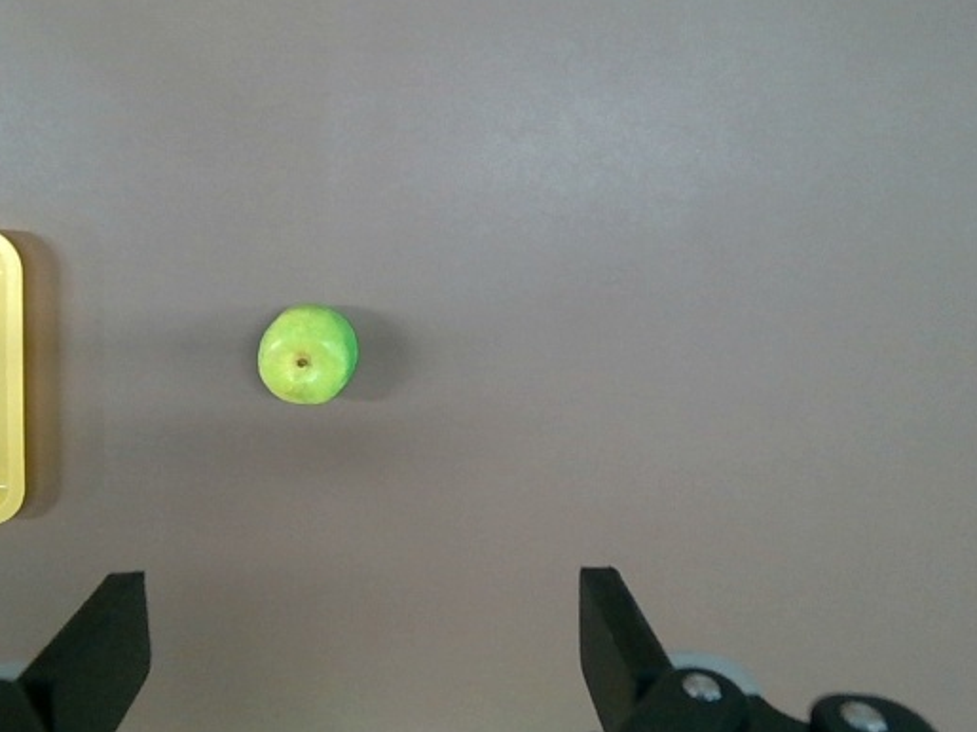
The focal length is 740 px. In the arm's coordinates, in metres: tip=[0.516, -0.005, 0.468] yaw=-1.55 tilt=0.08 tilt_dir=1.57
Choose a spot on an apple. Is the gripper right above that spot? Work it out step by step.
Apple: pixel (308, 346)
Where the gripper would land: (439, 322)
Offset right in the picture ≈ -0.099 m
Offset up in the picture ≈ -0.009 m
Picture right, in the arm's axes = (cos(yaw), sin(yaw)) = (cos(-1.55), sin(-1.55)) = (0.021, -1.000)
Picture up, in the arm's axes = (-sin(yaw), cos(yaw)) = (1.000, 0.021)
Move = offset right × picture right + offset up × picture up = -0.099 × (0.021, -1.000) + (-0.009) × (1.000, 0.021) = (-0.011, 0.099) m
New position = tip + move = (0.516, -0.005) + (-0.011, 0.099) = (0.505, 0.094) m
Length of the move = √((-0.011)² + 0.099²) = 0.100 m
Lined up (within 0.02 m)? 0.100 ≥ 0.02, so no
